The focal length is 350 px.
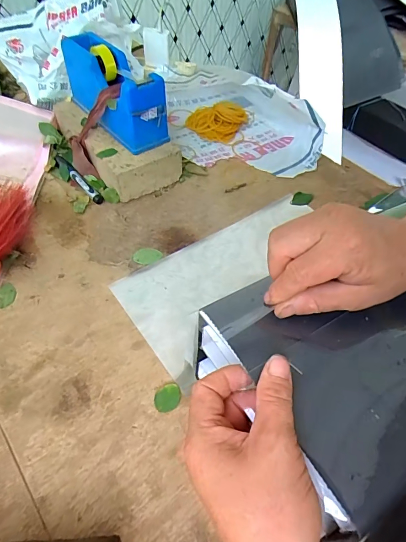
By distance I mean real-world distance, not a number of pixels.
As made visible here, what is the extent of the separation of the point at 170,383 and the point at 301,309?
0.586 feet

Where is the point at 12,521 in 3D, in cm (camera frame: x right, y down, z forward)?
(-15.3, 20.1, 28.2)

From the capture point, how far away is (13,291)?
419 mm

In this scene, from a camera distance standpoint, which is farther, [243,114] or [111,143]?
[243,114]

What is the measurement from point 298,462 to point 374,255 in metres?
0.13

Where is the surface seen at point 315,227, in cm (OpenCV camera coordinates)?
(7.3, -2.8, 22.8)

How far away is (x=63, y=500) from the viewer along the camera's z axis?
0.29 m

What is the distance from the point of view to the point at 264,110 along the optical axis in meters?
0.69

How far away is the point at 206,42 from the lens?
59.84 inches

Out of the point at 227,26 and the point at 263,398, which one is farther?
the point at 227,26

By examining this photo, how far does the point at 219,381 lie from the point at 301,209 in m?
0.38

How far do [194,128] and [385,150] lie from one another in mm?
1650

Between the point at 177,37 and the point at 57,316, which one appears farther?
the point at 177,37

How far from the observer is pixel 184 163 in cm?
59.8

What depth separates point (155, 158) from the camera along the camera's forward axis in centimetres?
52.3

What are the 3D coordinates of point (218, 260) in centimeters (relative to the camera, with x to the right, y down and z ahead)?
(2.2, -1.5, 48.0)

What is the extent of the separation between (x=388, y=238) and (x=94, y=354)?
30.2 centimetres

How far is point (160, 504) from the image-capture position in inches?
11.66

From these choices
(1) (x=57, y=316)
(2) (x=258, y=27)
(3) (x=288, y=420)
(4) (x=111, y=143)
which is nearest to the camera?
(3) (x=288, y=420)

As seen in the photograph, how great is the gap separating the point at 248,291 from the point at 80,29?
581 millimetres

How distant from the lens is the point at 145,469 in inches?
12.26

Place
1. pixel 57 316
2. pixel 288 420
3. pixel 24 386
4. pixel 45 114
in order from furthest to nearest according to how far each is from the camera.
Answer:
pixel 45 114
pixel 57 316
pixel 24 386
pixel 288 420

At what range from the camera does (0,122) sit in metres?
0.58
